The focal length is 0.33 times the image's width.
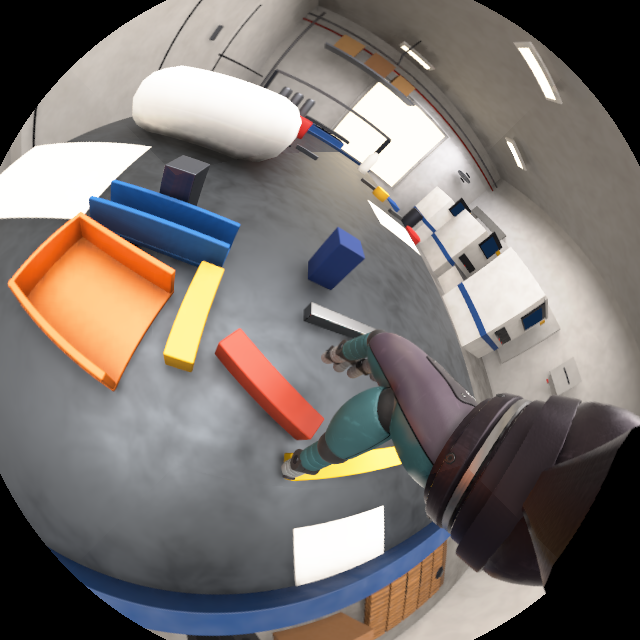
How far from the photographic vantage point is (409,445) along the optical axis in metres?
0.07

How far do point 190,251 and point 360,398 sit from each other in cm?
24.4

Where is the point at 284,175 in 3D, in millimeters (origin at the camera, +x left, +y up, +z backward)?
(109, 445, -549)

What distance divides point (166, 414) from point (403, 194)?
7.67 meters

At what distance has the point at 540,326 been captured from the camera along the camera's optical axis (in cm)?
310.1

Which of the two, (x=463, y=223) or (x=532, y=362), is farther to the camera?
(x=463, y=223)

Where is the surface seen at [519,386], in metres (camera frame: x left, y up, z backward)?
(-4.710, -1.570, -3.306)

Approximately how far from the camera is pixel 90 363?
0.09 m

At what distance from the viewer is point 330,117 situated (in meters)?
3.92

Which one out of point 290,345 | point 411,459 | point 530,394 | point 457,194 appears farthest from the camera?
point 457,194

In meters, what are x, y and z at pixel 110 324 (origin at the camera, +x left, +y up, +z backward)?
(0.206, -0.004, -0.138)

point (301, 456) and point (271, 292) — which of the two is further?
point (271, 292)

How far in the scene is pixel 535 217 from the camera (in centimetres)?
344.7

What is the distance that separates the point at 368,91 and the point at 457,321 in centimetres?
624.5

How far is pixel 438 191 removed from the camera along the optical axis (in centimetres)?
475.3

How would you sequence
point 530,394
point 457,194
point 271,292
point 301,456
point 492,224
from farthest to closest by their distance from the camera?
point 457,194, point 492,224, point 530,394, point 271,292, point 301,456

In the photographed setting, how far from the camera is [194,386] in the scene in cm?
17.6

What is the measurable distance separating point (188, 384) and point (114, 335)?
92 millimetres

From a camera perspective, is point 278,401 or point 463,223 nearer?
point 278,401

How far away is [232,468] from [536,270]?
22.375ft

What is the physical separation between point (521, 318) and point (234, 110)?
15.319 ft

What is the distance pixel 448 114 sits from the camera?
309.8 centimetres

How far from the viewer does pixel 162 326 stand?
0.594 feet
